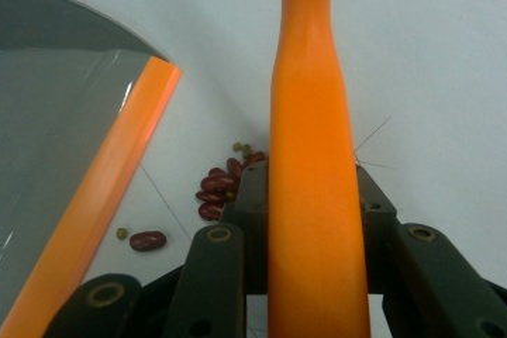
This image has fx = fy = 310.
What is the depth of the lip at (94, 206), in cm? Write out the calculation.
True span ≈ 1.7 cm
Opposite edges: (75, 196), (111, 215)
Span in the image = √((111 − 75)² + (215 − 196)²) = 41 px
Depth = focal length × true span ÷ span in the image = 310 × 1.7 ÷ 41 = 12.9 cm
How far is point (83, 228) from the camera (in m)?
0.130
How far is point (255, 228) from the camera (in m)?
0.078
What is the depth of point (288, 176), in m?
0.078
